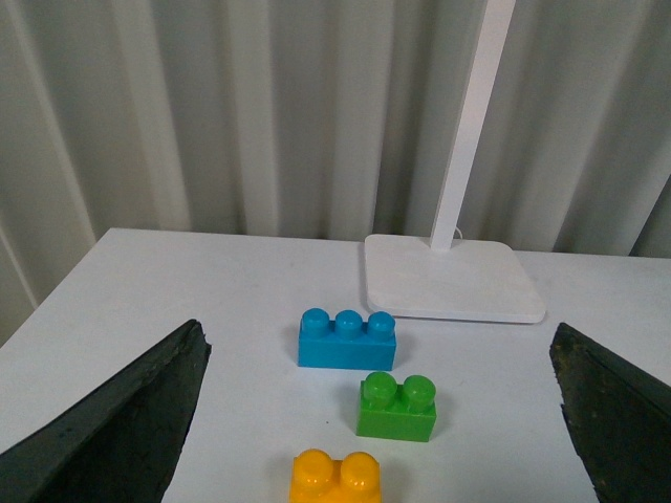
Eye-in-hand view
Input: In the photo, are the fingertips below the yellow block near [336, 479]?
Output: no
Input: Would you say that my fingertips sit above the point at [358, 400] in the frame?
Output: yes
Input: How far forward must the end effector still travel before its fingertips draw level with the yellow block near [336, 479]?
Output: ~9.3cm
